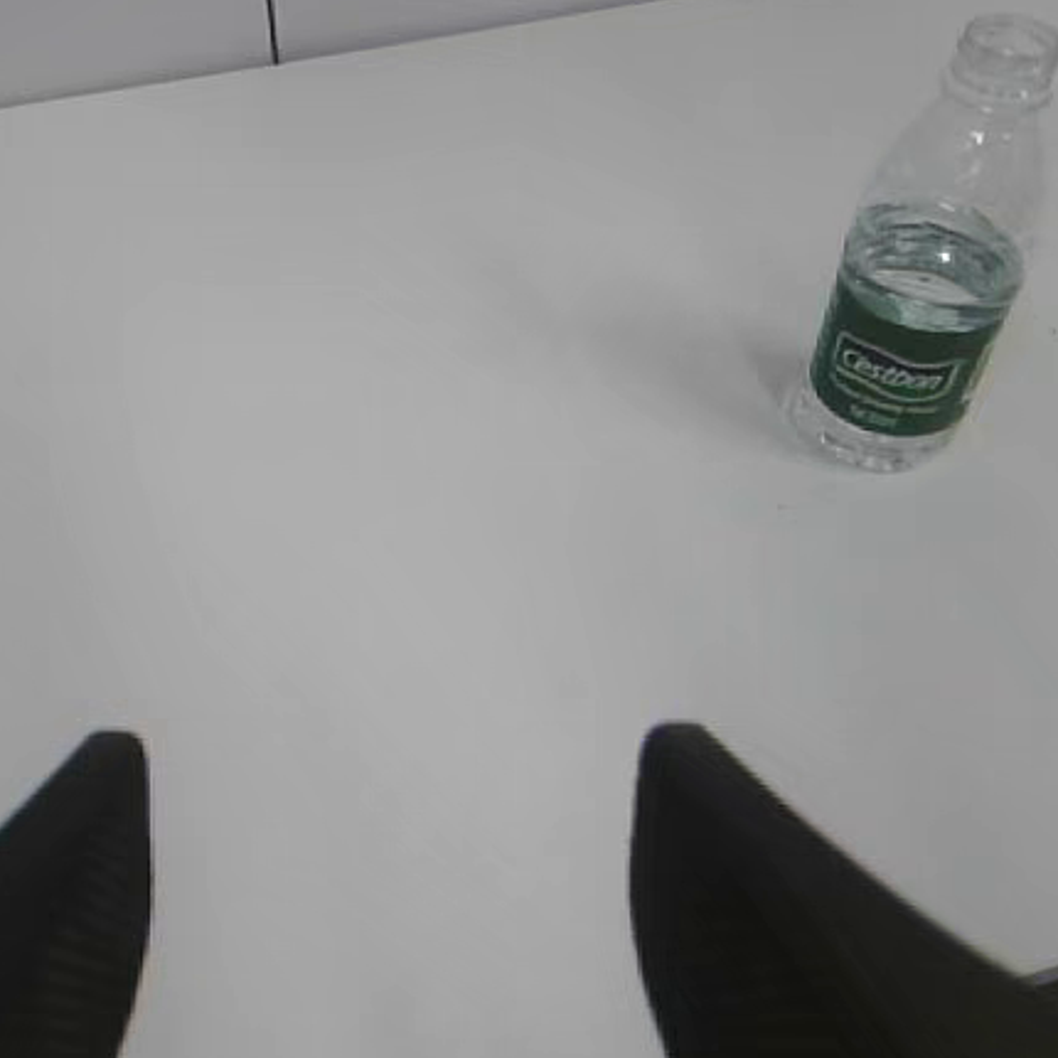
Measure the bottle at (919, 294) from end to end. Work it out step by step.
Real size ≈ 16.7 cm
Edge pixels: (849, 463), (1034, 20)
Size in pixels = sqrt((1034 - 849)^2 + (463 - 20)^2) = 480 px
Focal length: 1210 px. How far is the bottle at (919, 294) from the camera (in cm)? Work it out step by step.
Distance from the camera = focal length * real size / size in pixels = 1210 * 16.7 / 480 = 42.1 cm
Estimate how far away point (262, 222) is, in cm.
61.5
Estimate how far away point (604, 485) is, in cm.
48.4
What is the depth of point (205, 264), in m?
0.595
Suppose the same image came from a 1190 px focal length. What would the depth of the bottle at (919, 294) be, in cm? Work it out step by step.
Distance from the camera = focal length * real size / size in pixels = 1190 * 16.7 / 480 = 41.4 cm
